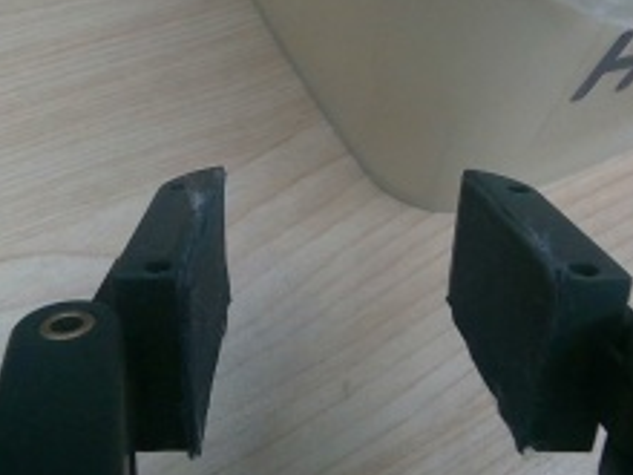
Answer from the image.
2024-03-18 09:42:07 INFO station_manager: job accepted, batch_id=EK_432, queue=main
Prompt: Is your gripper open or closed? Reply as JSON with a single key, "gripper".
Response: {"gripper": "open"}

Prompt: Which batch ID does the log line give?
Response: The batch ID is EK_432.

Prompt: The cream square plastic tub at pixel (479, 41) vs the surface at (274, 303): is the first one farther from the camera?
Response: Nope

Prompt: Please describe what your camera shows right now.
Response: I see the two dark jaws of my gripper, held apart over a pale surface with a wood grain pattern. Beyond them, at the top right, is part of a cream container with a rounded corner and some dark handwriting on its side. Nothing is held between the jaws.

